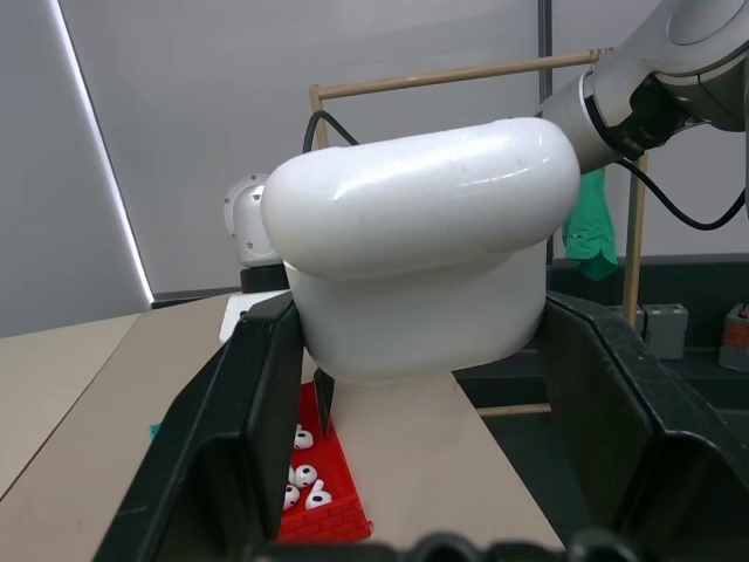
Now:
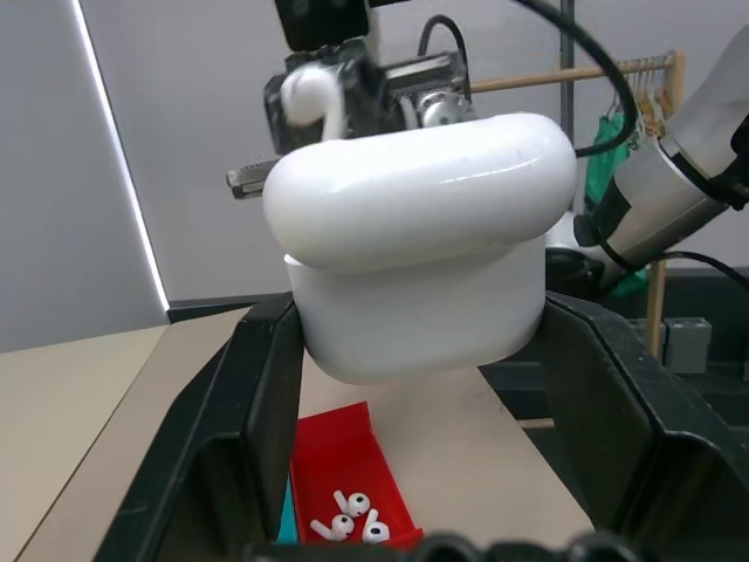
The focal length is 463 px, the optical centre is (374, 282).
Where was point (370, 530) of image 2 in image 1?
[312, 498]
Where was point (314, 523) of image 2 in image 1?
hidden
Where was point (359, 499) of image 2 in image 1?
[306, 470]
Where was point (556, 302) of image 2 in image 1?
on the gripper
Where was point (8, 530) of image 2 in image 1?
out of view
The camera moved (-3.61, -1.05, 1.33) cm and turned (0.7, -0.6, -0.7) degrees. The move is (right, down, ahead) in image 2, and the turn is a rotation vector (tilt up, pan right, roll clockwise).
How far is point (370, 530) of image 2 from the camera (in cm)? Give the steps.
Same point in image 1: (312, 498)
Lens distortion: small
With the camera's turn undone = (312, 498) rotated by (-0.7, 0.6, 0.7) degrees = (314, 504)
Shift in x = 314 - 370 = -56 px
Pixels from centre = 314 - 374 = -60 px
Depth = (focal length * move right - pixels from centre * move ahead) / shift = (463 * (-3.61) - (-60) * 1.33) / (-56) = (-1671.43 - (-79.8)) / (-56) = -1591.63 / (-56) = 28.4 cm
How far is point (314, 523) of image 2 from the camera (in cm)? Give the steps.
Same point in image 1: hidden, so can't triangulate
Depth by eye: about 29.9 cm
